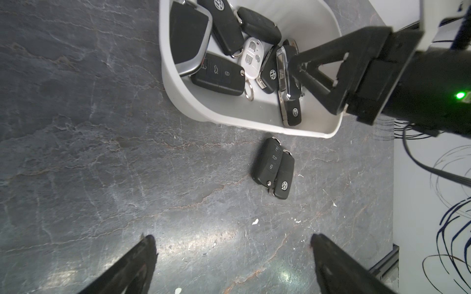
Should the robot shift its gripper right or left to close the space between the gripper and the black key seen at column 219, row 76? Left
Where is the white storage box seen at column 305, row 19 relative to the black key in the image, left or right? Right
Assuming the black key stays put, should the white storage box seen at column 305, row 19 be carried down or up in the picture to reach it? Down
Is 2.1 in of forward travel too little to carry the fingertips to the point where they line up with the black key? Yes
